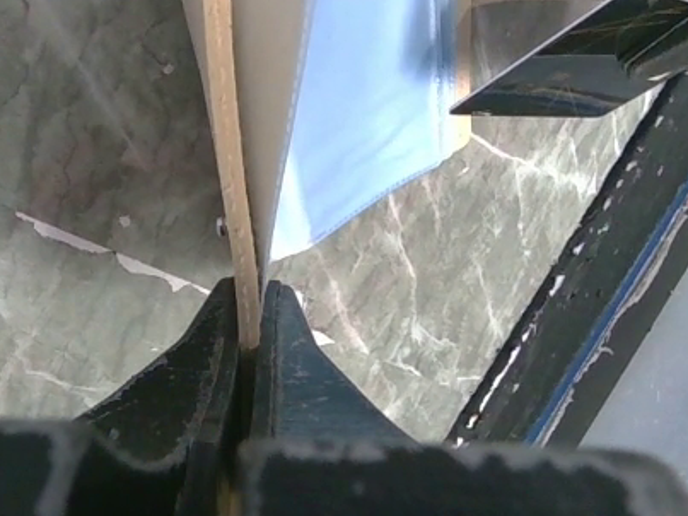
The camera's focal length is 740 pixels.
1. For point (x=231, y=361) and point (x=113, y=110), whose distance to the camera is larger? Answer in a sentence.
Point (x=113, y=110) is more distant.
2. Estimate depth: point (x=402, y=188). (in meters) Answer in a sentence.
It's 0.229 m away.
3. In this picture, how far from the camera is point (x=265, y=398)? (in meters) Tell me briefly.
0.087 m, roughly.
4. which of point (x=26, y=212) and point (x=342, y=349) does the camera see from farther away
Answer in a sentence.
Point (x=342, y=349) is further away.
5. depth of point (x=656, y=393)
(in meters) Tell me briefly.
About 0.472 m.
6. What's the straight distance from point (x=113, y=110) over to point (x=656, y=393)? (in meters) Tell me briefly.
About 0.415 m, straight-line.
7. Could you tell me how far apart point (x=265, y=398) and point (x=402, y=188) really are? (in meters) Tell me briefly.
0.150 m or so.
